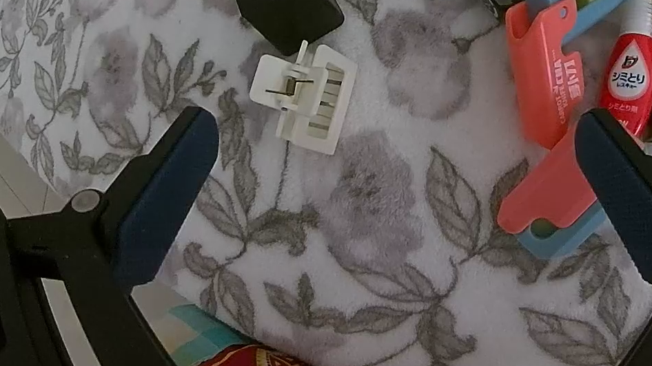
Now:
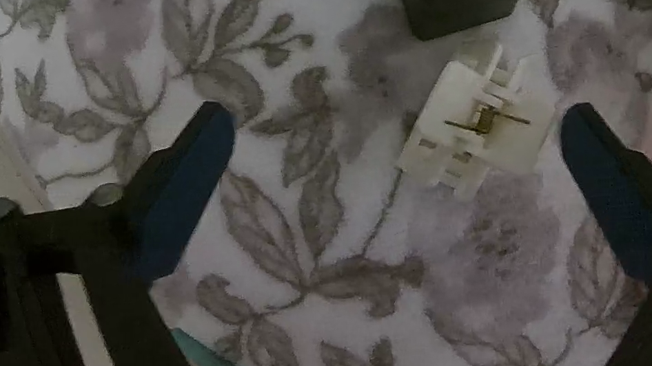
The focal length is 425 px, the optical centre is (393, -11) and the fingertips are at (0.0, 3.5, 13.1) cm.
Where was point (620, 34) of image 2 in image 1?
[432, 15]
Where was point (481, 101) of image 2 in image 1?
[287, 76]
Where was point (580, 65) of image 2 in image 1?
[400, 45]
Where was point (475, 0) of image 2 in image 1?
[291, 19]
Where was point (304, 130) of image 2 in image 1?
[228, 129]
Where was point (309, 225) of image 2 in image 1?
[239, 192]
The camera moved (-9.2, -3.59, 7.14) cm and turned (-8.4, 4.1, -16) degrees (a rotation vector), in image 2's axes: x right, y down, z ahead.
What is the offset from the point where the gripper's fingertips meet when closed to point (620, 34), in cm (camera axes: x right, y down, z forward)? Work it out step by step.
In image 1: (432, 15)
Lens distortion: too large to triangulate
Depth by eye ≈ 16.2 cm
Right of the camera ≈ 9.7 cm
Down from the camera ≈ 1.9 cm
Offset = (right, down, depth) - fingertips = (9.7, 1.9, 16.2) - (0.0, 3.5, 13.1) = (9.7, -1.6, 3.1) cm
Between the fingers? no
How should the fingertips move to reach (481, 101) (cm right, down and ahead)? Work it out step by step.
In image 1: (287, 76)
Lens distortion: small
Without the rotation = (287, 76) rotated by (8.4, -4.1, 16) degrees = (245, -22)
Disparity in x = 245 - 481 = -236 px
Pixels from centre = 245 - 393 = -148 px
Depth = (focal length × move right - pixels from centre × move ahead) / disparity = (425 × (-9.2) - (-148) × 7.14) / (-236) = (-3910 - (-1056.72)) / (-236) = -2853.28 / (-236) = 12.1 cm
Right of the camera = (x - centre x) × depth / focal length = (481 - 393) × 12.1 / 425 = 2.5 cm
Down from the camera = (y - centre y) × depth / focal length = (101 - (-11)) × 12.1 / 425 = 3.2 cm
Offset = (right, down, depth) - fingertips = (2.5, 3.2, 12.1) - (0.0, 3.5, 13.1) = (2.5, -0.3, -1.0) cm
Between the fingers? maybe
